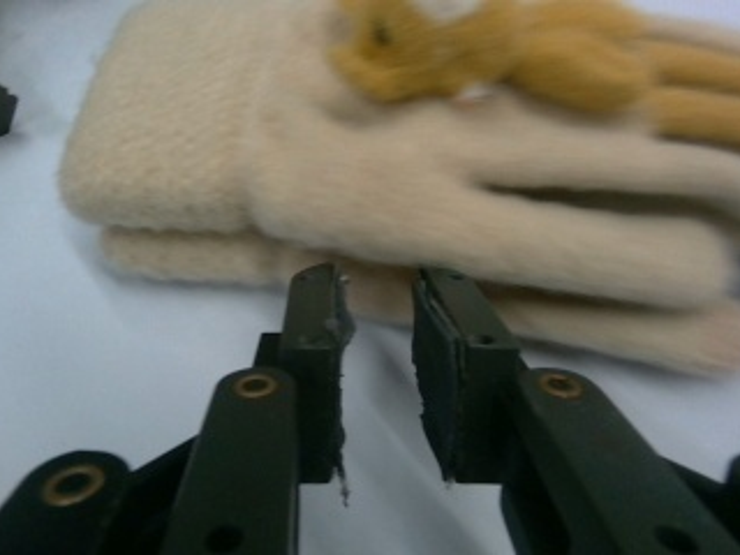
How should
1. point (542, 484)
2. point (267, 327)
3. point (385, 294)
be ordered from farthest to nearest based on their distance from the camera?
1. point (267, 327)
2. point (385, 294)
3. point (542, 484)

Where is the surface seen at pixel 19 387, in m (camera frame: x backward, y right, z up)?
(-0.128, -0.094, -0.030)

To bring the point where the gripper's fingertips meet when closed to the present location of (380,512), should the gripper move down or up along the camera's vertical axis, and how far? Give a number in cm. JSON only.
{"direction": "down", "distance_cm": 4.5}

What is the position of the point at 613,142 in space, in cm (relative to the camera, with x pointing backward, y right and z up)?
(-11.8, 5.5, 3.1)

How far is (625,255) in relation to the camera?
0.11 meters

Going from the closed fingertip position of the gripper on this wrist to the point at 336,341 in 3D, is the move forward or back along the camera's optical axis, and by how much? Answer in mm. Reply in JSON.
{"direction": "back", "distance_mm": 37}

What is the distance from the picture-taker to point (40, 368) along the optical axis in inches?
5.12

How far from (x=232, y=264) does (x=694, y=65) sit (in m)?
0.13

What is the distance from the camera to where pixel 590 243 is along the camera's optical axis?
0.366 ft

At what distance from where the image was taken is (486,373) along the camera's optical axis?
0.241 ft

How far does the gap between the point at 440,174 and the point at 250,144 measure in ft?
0.15

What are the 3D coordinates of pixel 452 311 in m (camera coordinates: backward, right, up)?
(-0.082, 0.013, -0.005)

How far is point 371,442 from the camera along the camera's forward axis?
4.63 inches

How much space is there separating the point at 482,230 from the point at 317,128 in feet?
0.16

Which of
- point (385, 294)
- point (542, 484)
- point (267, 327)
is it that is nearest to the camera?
point (542, 484)

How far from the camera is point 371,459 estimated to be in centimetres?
11.6

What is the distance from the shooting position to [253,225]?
0.13m

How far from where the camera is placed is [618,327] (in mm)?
120

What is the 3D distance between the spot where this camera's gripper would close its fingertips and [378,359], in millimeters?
20

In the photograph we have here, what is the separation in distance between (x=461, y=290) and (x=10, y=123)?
177mm

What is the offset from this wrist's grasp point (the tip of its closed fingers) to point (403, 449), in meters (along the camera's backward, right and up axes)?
(-0.004, 0.007, -0.033)

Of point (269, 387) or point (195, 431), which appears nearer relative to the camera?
point (269, 387)

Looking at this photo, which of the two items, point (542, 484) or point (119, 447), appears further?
point (119, 447)

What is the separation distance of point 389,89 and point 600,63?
0.05m

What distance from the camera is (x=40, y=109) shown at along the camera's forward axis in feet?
0.59

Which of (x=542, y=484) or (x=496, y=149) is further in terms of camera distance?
(x=496, y=149)

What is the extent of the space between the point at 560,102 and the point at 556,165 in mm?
19
